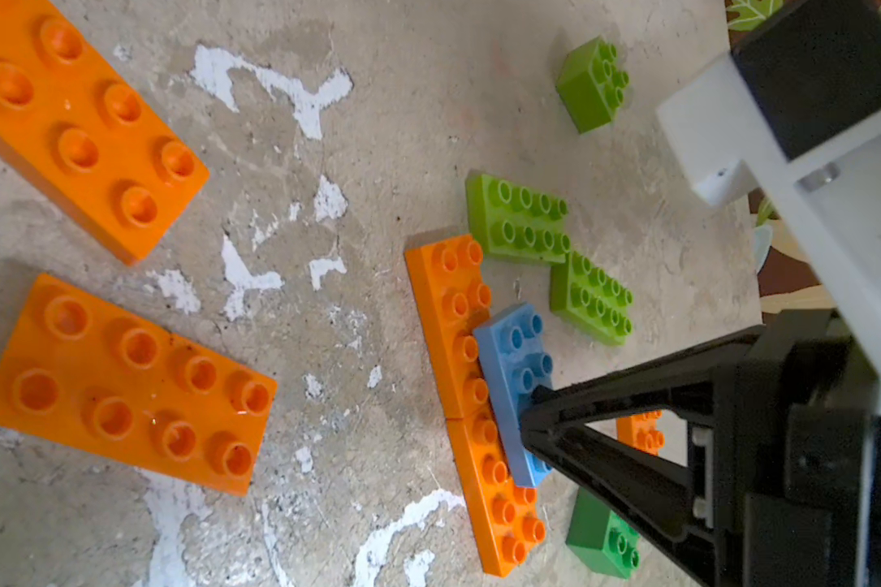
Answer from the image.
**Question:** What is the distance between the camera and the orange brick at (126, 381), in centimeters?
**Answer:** 12.9 centimeters, roughly.

